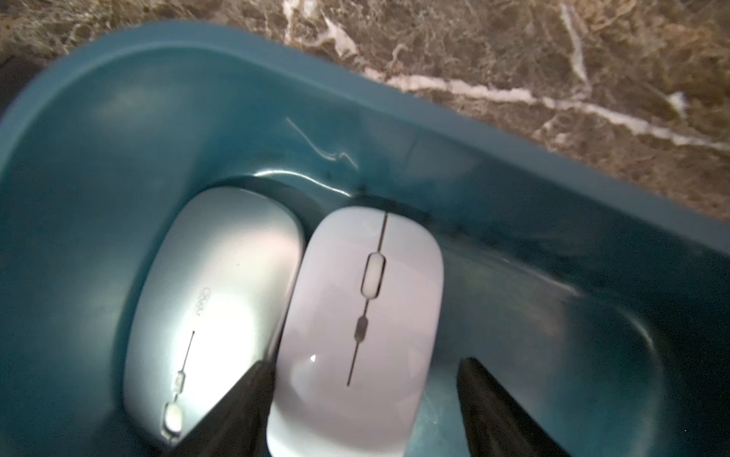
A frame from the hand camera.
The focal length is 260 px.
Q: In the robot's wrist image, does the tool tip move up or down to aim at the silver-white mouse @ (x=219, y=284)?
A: Up, in its own frame.
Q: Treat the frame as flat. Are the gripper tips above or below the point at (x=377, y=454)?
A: In the frame, the gripper tips are above the point at (x=377, y=454).
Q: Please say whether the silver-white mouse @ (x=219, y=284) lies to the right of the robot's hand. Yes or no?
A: no
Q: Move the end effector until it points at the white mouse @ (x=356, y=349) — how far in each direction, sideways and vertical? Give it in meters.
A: Slide 0.003 m to the left and 0.011 m up.
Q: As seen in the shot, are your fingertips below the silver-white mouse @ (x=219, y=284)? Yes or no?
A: Yes.
